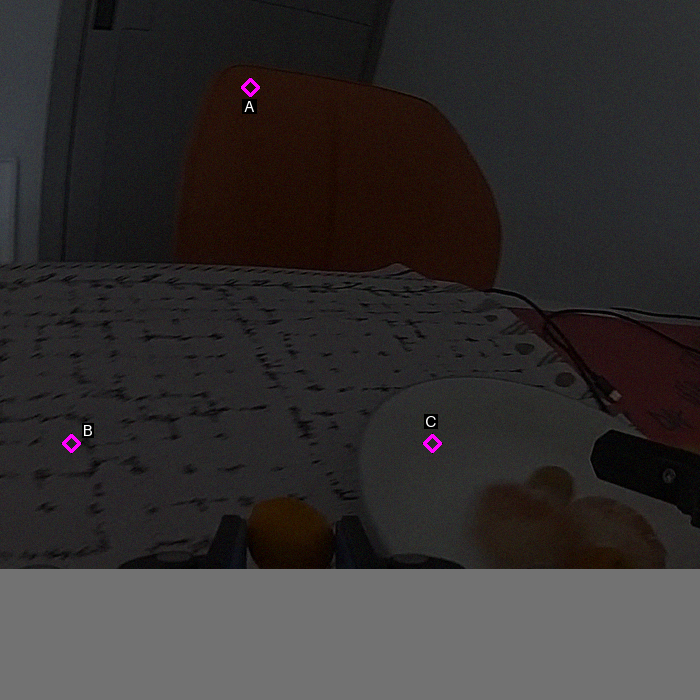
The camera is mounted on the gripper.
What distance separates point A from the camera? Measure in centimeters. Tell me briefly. Looks like 71.8 cm.
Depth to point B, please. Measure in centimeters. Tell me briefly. Estimated at 25.5 cm.
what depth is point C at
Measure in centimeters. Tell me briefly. Estimated at 29.4 cm.
